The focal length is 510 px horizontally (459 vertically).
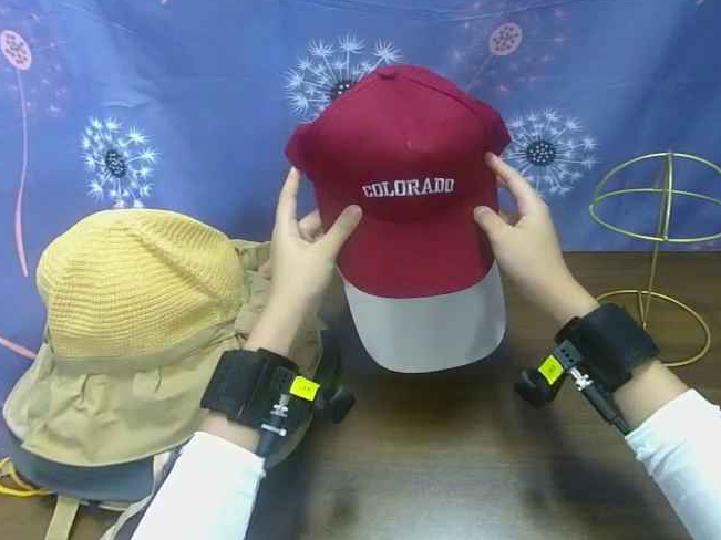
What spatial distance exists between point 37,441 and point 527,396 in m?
0.431

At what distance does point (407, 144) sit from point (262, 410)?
0.824 feet

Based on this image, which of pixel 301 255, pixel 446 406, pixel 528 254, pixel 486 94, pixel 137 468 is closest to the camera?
pixel 528 254

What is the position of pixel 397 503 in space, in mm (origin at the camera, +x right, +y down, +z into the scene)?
(36, 237, 492)

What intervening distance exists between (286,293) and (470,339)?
0.215 meters

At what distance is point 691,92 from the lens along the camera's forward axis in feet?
1.971

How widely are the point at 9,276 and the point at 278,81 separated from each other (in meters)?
0.396

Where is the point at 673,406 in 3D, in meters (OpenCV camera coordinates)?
(0.208, 0.101, 0.329)

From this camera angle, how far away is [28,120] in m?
0.564

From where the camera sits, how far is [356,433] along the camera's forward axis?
568mm

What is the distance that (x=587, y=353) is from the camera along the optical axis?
0.375 meters

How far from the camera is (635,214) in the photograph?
73.4cm

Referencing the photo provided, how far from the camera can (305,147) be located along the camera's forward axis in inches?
17.62

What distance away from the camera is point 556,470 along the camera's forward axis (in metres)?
0.492

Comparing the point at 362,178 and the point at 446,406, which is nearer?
the point at 362,178

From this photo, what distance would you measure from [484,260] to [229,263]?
10.45 inches

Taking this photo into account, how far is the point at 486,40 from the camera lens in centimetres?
57.9

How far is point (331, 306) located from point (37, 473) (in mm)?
357

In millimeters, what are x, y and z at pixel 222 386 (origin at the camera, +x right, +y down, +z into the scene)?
(-100, 94, 402)

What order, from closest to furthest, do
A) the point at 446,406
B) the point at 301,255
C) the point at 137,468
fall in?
the point at 301,255, the point at 137,468, the point at 446,406

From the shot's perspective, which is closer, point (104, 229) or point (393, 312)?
point (104, 229)

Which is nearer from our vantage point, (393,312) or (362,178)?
(362,178)

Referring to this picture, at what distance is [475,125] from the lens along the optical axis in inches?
16.41
